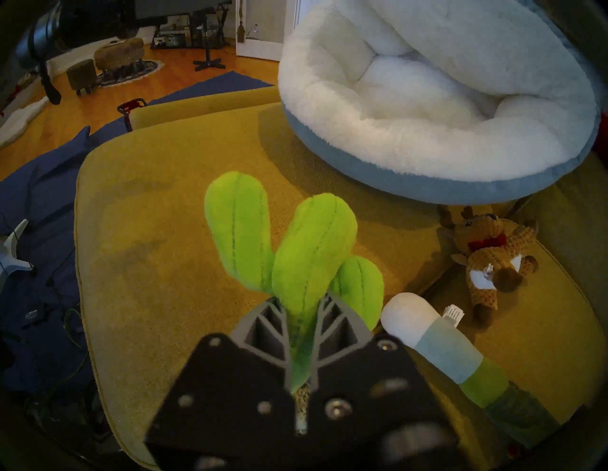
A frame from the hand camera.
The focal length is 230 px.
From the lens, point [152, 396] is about 18.2cm away.
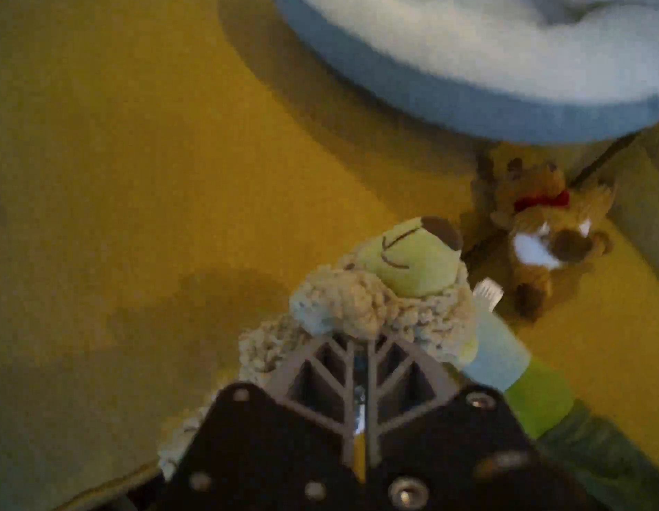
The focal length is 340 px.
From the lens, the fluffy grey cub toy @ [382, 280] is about 12.0cm away.
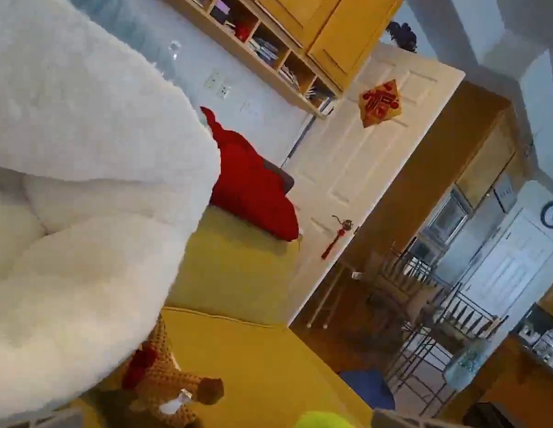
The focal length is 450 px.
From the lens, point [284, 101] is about 293.7cm away.
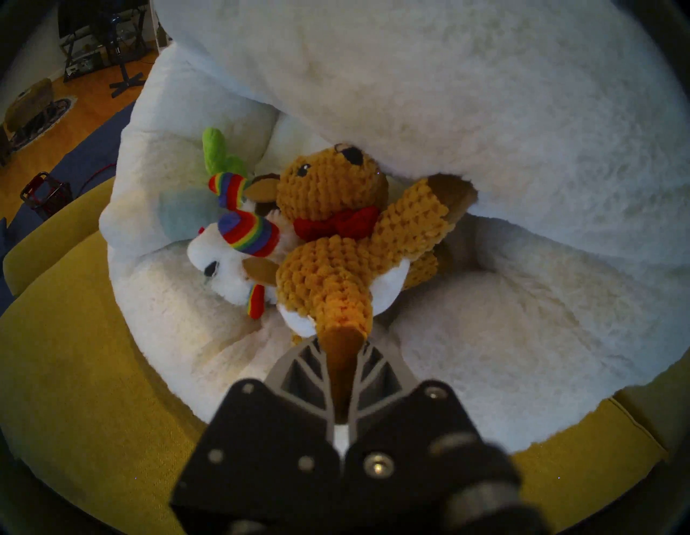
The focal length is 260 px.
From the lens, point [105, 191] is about 44.9cm away.
